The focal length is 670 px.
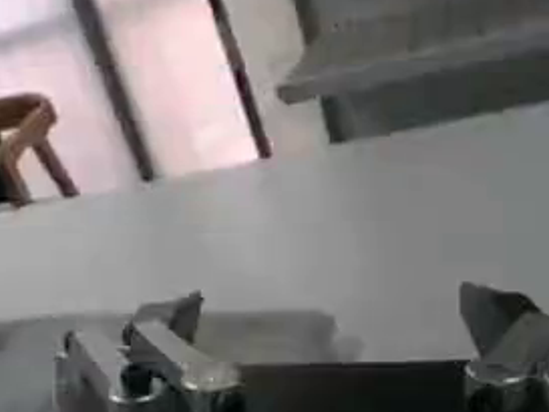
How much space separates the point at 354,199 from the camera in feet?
1.602

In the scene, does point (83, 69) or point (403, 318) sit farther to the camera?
point (83, 69)

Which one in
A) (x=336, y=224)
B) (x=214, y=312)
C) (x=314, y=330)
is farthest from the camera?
(x=336, y=224)

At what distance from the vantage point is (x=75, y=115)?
2.087 m

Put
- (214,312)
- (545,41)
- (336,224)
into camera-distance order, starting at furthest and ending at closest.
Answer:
(545,41), (336,224), (214,312)

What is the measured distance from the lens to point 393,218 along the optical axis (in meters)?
0.442

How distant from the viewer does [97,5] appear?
1.877m

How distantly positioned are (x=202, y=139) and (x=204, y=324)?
63.91 inches

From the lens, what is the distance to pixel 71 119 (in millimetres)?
2101

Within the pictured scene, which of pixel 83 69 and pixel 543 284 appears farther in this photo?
pixel 83 69

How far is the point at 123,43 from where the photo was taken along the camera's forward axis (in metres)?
1.903

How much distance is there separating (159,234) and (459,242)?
0.253 metres

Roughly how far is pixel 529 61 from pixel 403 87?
271mm

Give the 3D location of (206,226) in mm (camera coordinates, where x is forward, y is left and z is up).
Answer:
(530, 53, -15)

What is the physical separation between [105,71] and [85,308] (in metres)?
1.591

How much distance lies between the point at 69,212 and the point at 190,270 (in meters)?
0.253

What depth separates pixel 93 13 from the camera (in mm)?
1884

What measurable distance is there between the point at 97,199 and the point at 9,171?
37.02 inches

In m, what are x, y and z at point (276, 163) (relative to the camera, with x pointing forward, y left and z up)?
(0.610, -0.003, 0.039)

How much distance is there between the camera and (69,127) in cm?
211.5

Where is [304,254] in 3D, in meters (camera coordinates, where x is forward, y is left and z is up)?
(0.436, -0.020, -0.031)

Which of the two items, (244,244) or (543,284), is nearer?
(543,284)

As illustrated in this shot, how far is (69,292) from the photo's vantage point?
49.6 centimetres
